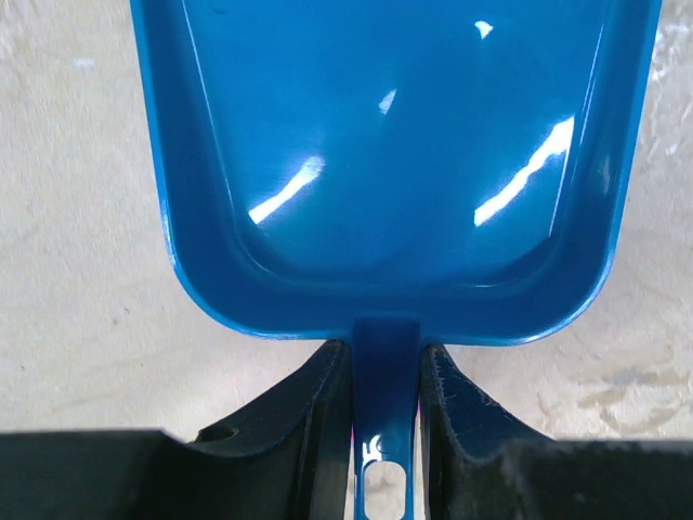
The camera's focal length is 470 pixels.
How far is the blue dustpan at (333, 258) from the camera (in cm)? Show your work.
Actual span: about 11.2 cm
Edge pixels: (171, 258), (611, 258)
Span in the image = 611 - 171 = 440 px
Distance from the camera = focal length * actual span / span in the image = 470 * 11.2 / 440 = 12.0 cm
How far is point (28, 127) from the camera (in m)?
0.14
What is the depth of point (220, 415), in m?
0.21
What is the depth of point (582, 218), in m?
0.13
